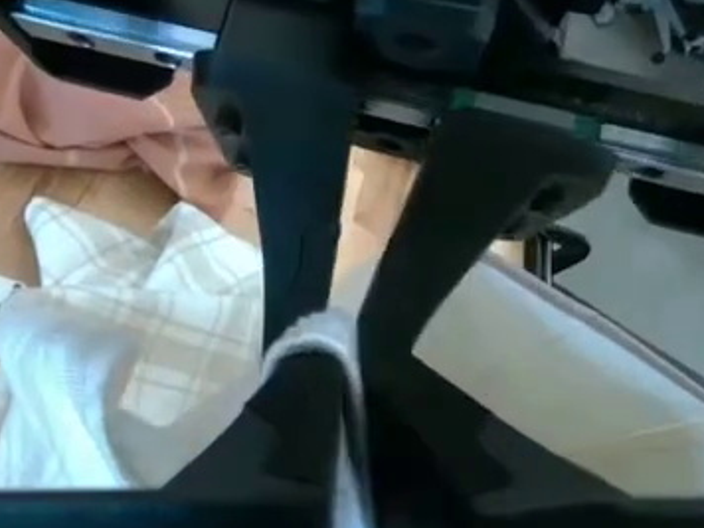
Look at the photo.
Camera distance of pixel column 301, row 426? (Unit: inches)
2.8 inches
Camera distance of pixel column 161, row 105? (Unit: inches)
18.4 inches
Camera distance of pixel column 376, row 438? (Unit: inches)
3.5 inches
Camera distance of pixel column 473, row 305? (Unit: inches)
16.4 inches
